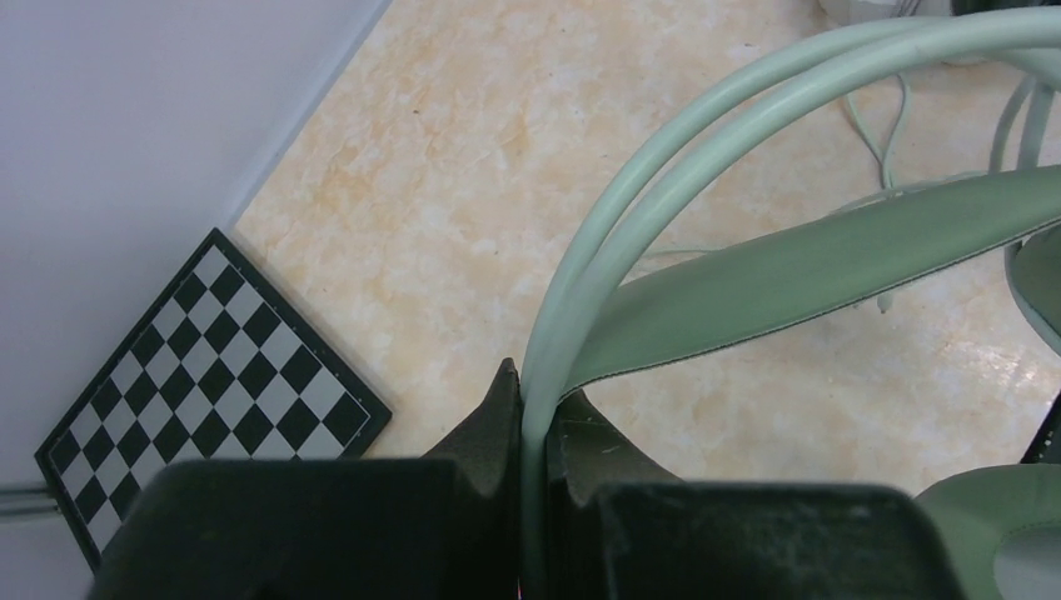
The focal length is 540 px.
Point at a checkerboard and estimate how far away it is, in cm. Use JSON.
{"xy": [223, 384], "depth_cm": 52.3}
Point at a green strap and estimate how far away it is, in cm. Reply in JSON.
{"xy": [808, 269], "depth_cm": 9.7}
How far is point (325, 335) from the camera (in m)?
0.526
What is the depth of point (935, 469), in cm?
34.8
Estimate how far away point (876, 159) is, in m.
0.413
